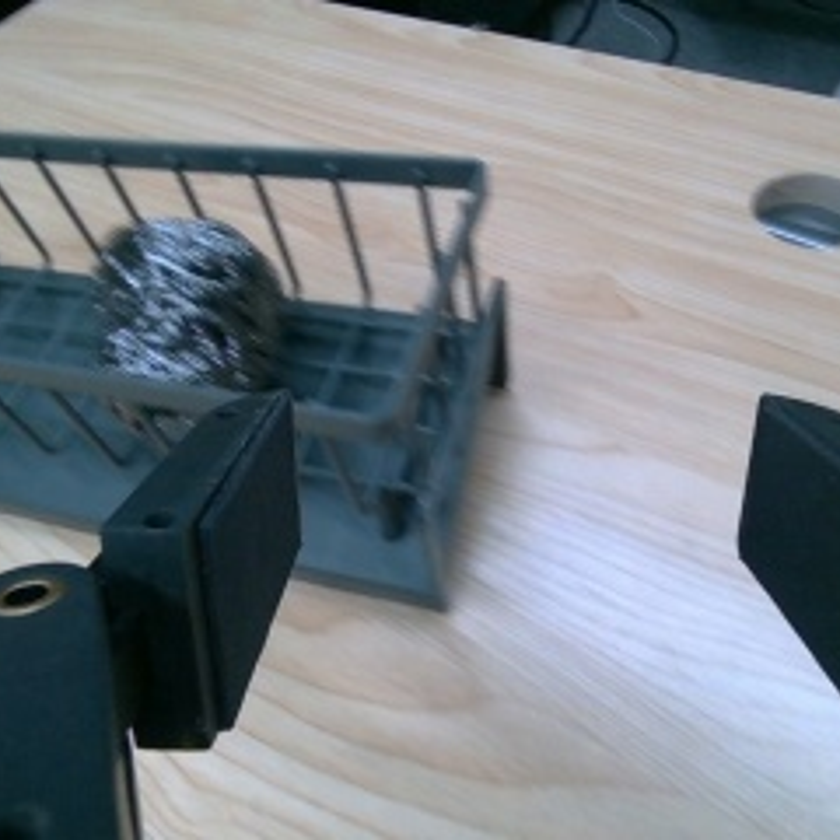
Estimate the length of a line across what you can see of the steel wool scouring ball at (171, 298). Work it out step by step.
True span ≈ 4.8 cm
Edges: (104, 291), (278, 311)
Span in the image = √((278 - 104)² + (311 - 291)²) = 175 px
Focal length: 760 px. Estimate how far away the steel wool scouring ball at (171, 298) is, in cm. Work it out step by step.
Distance from the camera = focal length × true span / span in the image = 760 × 4.8 / 175 = 20.8 cm
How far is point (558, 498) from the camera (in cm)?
26.1
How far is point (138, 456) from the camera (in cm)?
26.4
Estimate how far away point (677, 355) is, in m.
0.290
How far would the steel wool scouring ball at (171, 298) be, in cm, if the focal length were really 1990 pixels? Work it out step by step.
Distance from the camera = focal length × true span / span in the image = 1990 × 4.8 / 175 = 54.6 cm
